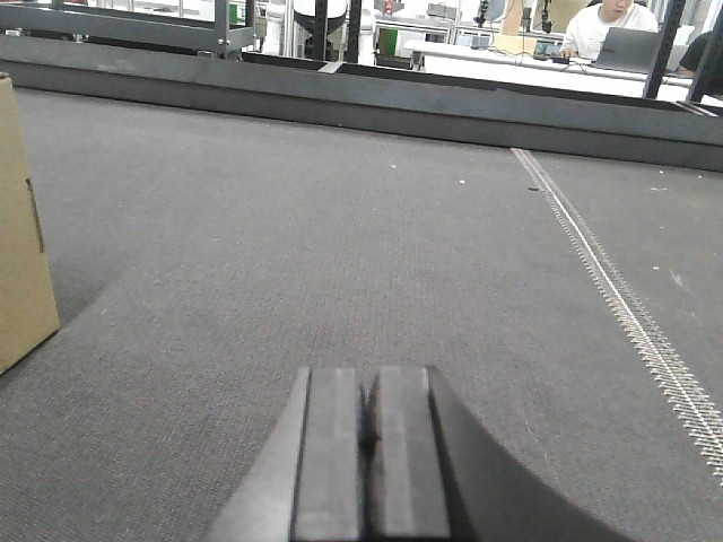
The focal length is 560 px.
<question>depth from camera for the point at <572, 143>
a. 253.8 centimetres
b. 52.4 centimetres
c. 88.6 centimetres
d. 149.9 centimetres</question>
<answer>c</answer>
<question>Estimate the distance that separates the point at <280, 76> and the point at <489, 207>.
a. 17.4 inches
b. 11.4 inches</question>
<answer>a</answer>
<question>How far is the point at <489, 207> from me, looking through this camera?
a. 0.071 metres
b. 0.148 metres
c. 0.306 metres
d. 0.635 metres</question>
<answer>d</answer>
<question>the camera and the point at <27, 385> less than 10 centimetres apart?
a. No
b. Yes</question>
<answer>a</answer>
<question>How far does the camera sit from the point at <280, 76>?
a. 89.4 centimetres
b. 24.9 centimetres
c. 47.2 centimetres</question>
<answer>a</answer>
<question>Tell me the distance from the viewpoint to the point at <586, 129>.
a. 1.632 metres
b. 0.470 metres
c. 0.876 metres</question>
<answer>c</answer>
